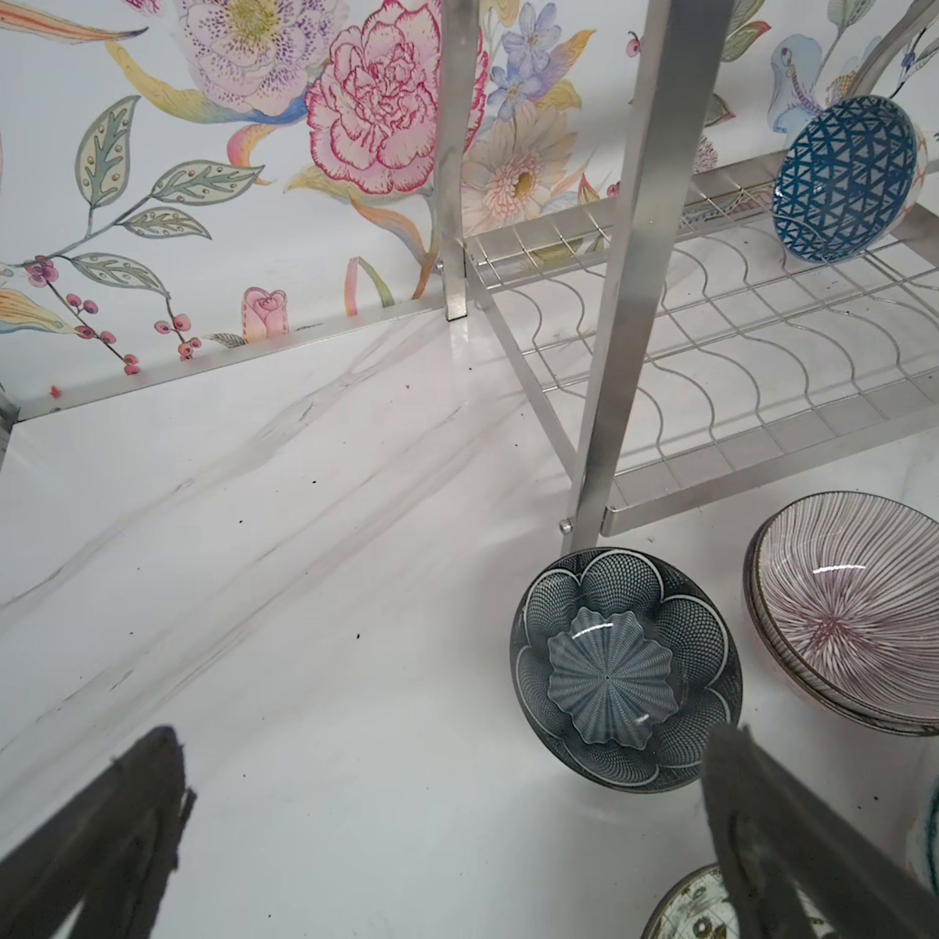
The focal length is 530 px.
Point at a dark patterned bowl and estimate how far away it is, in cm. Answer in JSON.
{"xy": [620, 643], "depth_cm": 31.6}
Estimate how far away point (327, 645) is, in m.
0.348
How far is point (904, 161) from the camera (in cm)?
38.9
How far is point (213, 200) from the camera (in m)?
0.450
